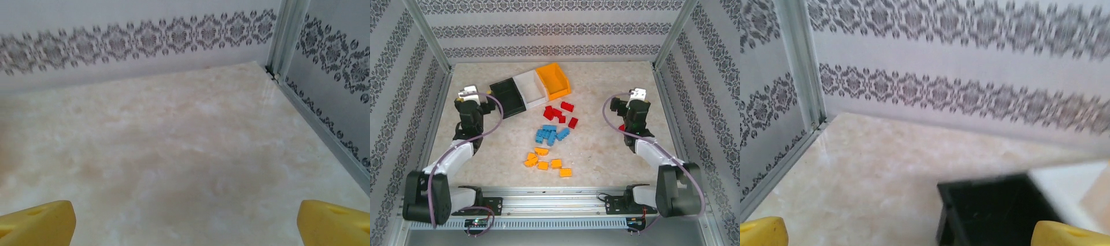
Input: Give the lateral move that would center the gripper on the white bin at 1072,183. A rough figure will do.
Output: That's 215 millimetres to the right.
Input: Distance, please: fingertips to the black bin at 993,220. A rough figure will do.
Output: The fingertips are 284 millimetres from the black bin at 993,220.
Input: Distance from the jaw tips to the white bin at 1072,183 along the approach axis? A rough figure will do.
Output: 198 millimetres from the fingertips.
